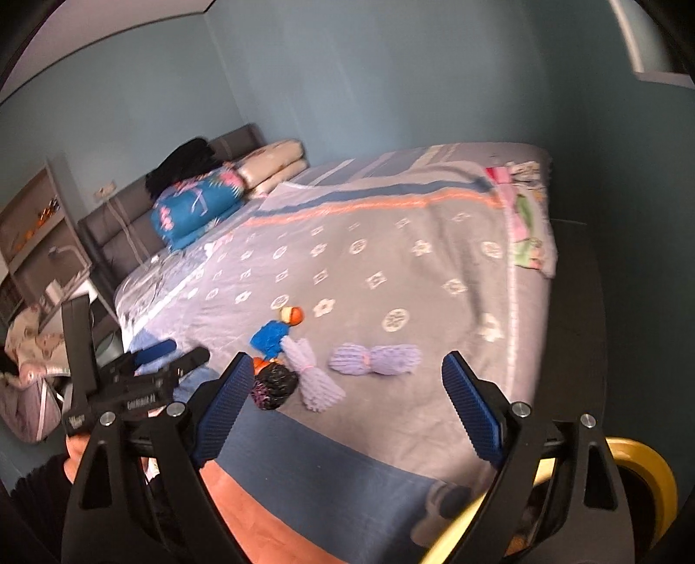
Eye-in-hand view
As for point x=321, y=127 and point x=446, y=476, the farther away is point x=321, y=127.
The Euclidean distance from point x=365, y=67 to point x=321, y=127 measures 25.2 in.
Of the pair point x=453, y=341 and point x=221, y=296, the one farther out is point x=221, y=296.
For point x=253, y=284 versus point x=365, y=67, closer to the camera is point x=253, y=284.
The distance from the camera to point x=162, y=165 is 51.9 in.
